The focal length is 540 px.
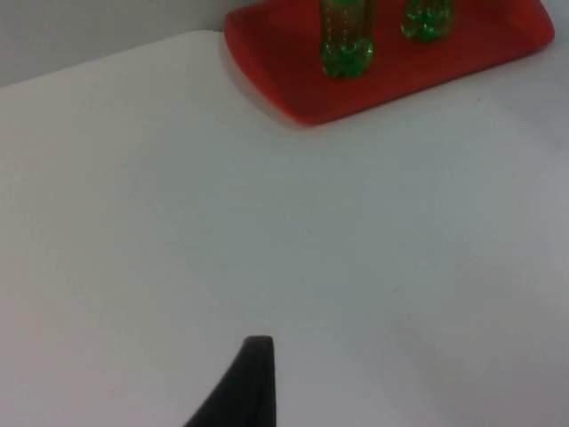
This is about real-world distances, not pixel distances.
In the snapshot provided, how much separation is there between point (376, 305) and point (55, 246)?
30.2 cm

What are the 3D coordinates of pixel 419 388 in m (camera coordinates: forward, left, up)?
(0.408, -0.098, -0.123)

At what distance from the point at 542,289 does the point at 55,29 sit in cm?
59.9

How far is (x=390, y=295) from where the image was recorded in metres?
0.460

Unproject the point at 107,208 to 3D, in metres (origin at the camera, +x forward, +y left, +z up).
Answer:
(0.544, 0.180, 0.015)

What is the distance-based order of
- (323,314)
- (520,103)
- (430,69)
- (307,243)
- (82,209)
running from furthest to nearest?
(430,69) → (520,103) → (82,209) → (307,243) → (323,314)

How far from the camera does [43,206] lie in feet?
1.808

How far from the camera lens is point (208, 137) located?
60.3 centimetres

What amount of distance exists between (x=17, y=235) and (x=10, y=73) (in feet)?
0.824

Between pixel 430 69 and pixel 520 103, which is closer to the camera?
pixel 520 103

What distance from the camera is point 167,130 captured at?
0.616 m

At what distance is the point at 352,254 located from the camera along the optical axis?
0.489 metres

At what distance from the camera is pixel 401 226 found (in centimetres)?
50.7

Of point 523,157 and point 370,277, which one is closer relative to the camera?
point 370,277

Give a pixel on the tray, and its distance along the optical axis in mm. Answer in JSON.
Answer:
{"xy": [293, 80], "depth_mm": 651}

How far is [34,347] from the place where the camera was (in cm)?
45.0

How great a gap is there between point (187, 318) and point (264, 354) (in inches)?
14.34

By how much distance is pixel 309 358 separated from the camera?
1.407 feet
